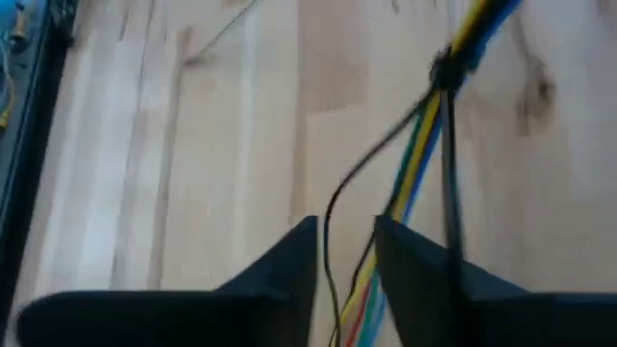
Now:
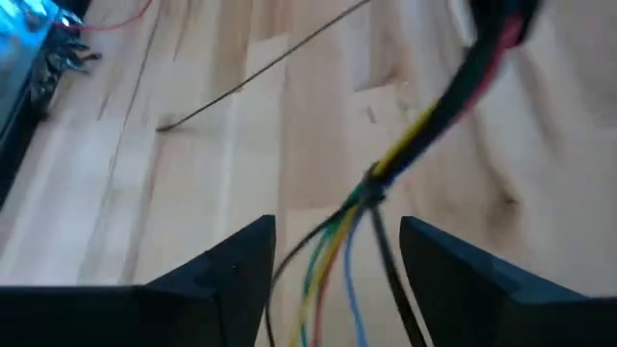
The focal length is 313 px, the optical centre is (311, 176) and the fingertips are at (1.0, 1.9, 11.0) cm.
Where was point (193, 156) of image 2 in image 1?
[215, 90]
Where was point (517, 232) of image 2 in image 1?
[551, 120]
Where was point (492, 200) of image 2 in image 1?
[526, 88]
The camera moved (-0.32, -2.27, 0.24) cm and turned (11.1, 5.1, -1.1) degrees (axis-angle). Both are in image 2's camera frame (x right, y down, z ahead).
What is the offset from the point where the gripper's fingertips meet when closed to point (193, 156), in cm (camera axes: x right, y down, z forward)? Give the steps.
Match in image 1: (215, 90)
Lens distortion: small
Corrected for the turn = (215, 90) rotated by (-11.1, -5.1, 1.1) degrees = (189, 149)
Disparity in y = 149 - 156 = -7 px, too small to triangulate
Depth ≈ 24.7 cm
Right of the camera = (x - centre x) · depth / focal length = (193 - 311) · 24.7 / 313 = -9.3 cm
Down from the camera = (y - centre y) · depth / focal length = (156 - 176) · 24.7 / 313 = -1.6 cm
From the fingertips = (right, down, depth) - fingertips = (-9.3, -1.6, 24.7) - (1.0, 1.9, 11.0) = (-10.3, -3.5, 13.7) cm
Between the fingers? no
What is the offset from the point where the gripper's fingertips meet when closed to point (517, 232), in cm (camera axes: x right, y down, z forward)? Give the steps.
Match in image 1: (551, 120)
Lens distortion: small
Corrected for the turn = (551, 120) rotated by (-11.1, -5.1, 1.1) degrees = (507, 187)
Disparity in y = 187 - 232 = -45 px
Pixels from centre = 187 - 176 = 11 px
Depth = (focal length · move down - pixels from centre · move ahead) / disparity = (313 · (-2.27) - 11 · 0.24) / (-45) = (-710.51 - 2.64) / (-45) = -713.15 / (-45) = 15.8 cm
Right of the camera = (x - centre x) · depth / focal length = (517 - 311) · 15.8 / 313 = 10.4 cm
Down from the camera = (y - centre y) · depth / focal length = (232 - 176) · 15.8 / 313 = 2.8 cm
From the fingertips = (right, down, depth) - fingertips = (10.4, 2.8, 15.8) - (1.0, 1.9, 11.0) = (9.4, 0.9, 4.8) cm
Between the fingers? no
